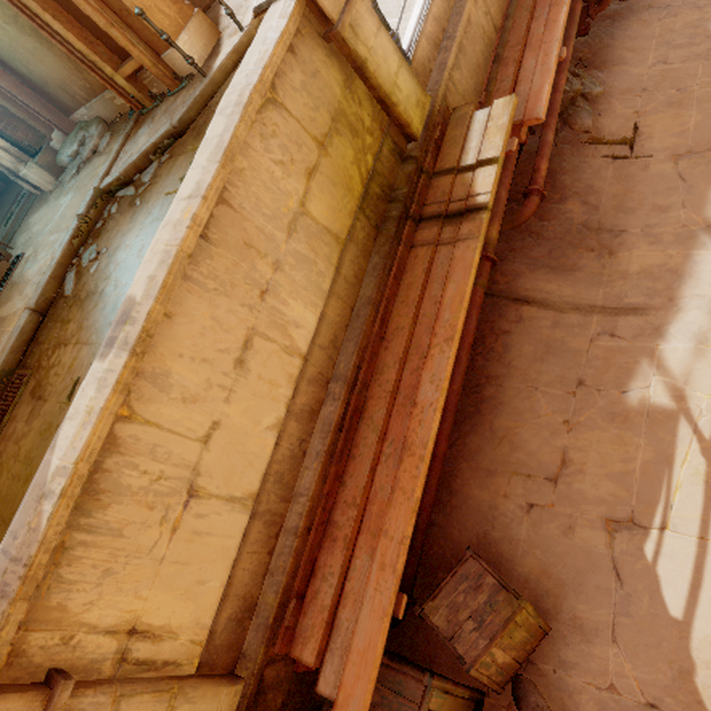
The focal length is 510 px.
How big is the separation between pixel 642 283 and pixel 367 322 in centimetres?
286

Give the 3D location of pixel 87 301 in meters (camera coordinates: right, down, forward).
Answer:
(-3.23, -0.65, 6.70)

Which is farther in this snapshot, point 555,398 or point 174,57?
point 174,57

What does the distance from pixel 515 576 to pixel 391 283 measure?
2.52 meters

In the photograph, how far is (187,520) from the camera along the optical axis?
120 inches

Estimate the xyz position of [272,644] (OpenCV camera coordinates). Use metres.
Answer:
(-0.51, 1.86, 3.37)

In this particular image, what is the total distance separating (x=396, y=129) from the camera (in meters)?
4.41

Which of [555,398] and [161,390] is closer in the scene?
[161,390]

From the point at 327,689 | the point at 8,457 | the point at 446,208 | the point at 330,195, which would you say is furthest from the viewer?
the point at 8,457

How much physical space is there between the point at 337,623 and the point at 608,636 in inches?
72.2

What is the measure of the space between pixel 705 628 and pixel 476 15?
5.76 meters

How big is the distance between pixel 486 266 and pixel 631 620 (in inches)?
130

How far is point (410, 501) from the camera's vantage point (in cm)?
327

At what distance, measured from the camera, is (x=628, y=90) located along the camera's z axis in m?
6.17

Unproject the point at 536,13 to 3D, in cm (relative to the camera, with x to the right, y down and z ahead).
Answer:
(198, -369, 543)

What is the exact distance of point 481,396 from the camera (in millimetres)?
4722

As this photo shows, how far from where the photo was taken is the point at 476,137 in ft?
14.5

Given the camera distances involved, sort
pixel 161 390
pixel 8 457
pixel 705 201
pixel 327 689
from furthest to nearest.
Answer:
pixel 8 457, pixel 705 201, pixel 327 689, pixel 161 390

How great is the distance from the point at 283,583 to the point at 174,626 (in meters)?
0.67

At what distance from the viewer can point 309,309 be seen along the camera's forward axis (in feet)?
12.2

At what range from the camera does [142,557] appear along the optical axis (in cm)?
285

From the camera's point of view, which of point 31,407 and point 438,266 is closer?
point 438,266

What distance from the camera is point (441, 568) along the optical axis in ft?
13.8
